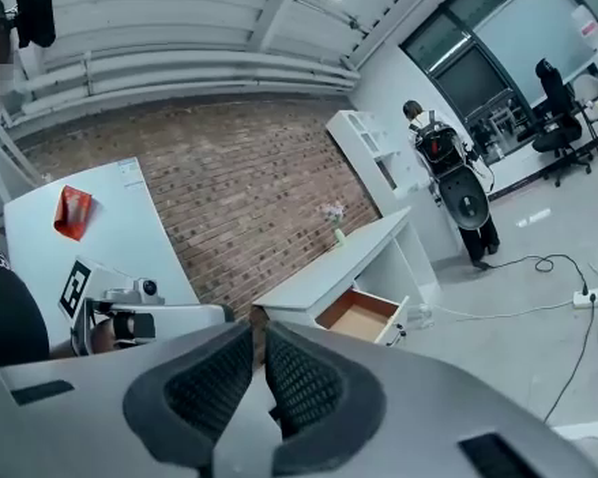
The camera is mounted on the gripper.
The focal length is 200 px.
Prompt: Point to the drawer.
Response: (x=360, y=315)

